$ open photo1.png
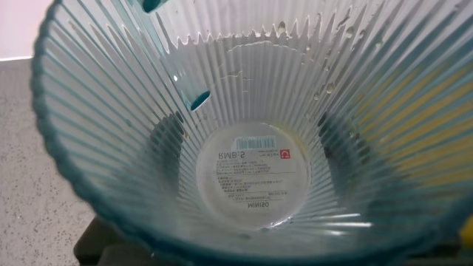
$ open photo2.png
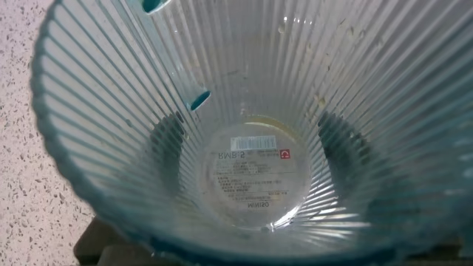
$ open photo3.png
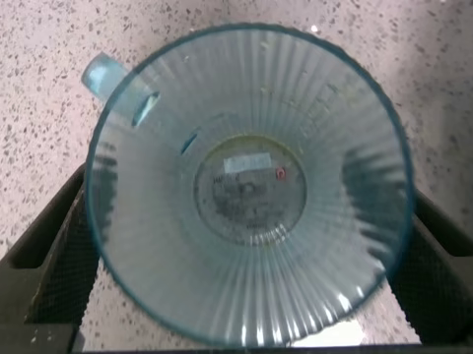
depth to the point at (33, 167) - 198 mm
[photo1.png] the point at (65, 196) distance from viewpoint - 360 mm
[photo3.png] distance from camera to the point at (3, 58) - 204 mm
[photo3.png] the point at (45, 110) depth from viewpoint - 200 mm
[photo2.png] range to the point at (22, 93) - 205 mm
